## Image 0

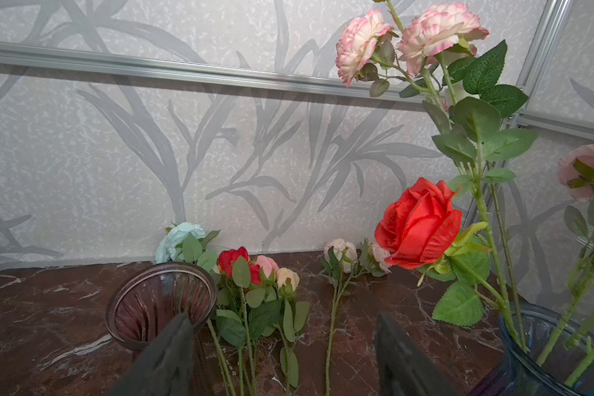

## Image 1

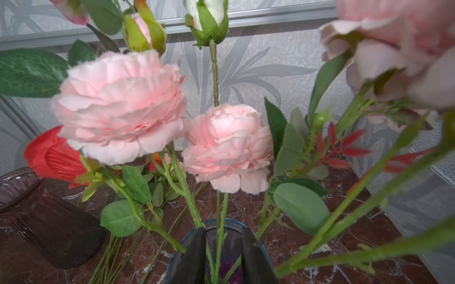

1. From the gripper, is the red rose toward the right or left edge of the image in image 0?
Right.
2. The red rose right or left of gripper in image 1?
Left.
